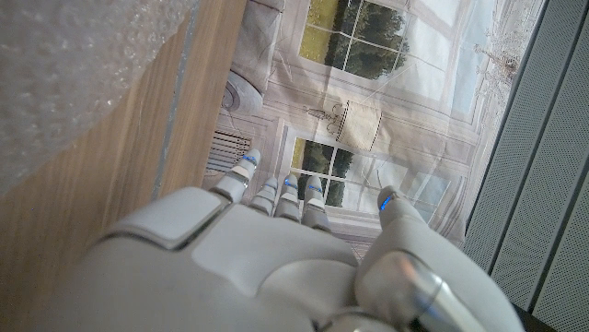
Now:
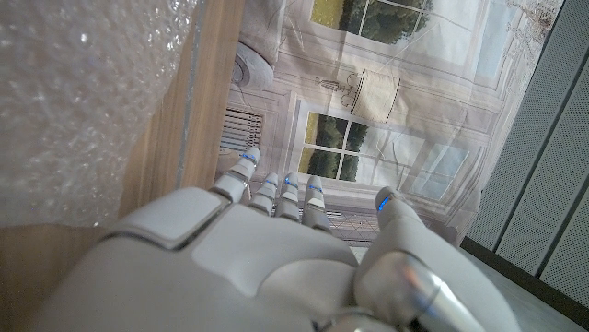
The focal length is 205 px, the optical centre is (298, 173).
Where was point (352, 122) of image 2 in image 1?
[338, 148]
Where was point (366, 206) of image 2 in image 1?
[353, 232]
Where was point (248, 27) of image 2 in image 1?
[241, 58]
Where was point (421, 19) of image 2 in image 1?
[399, 59]
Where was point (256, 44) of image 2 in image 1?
[247, 74]
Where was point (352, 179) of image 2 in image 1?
[339, 205]
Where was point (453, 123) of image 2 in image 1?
[433, 153]
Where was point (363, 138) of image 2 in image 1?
[348, 165]
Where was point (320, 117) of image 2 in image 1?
[307, 143]
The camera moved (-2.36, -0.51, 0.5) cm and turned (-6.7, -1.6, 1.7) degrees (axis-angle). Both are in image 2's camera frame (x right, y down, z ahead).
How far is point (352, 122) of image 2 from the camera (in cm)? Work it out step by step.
Match in image 1: (338, 148)
Lens distortion: small
Corrected for the turn = (338, 148) rotated by (6.7, 1.6, -1.7) degrees = (344, 122)
Shift in x = 344 − 352 = -8 px, too small to triangulate
Depth by eye ≈ 58.9 cm
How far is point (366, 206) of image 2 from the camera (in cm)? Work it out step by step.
Match in image 1: (353, 232)
Lens distortion: small
Corrected for the turn = (353, 232) rotated by (6.7, 1.6, -1.7) degrees = (359, 205)
Shift in x = 359 − 366 = -7 px, too small to triangulate
Depth by eye ≈ 67.2 cm
